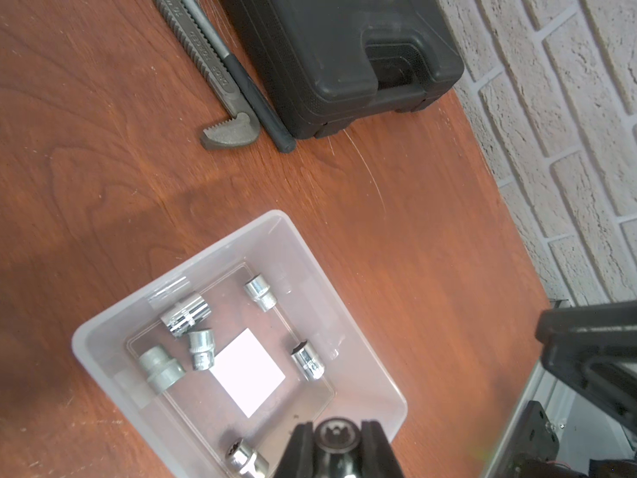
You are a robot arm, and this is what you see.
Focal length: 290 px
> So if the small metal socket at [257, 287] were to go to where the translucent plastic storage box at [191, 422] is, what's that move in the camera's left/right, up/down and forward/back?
left by 3.2 cm, down by 7.8 cm, back by 3.3 cm
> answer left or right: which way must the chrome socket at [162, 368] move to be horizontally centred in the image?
right
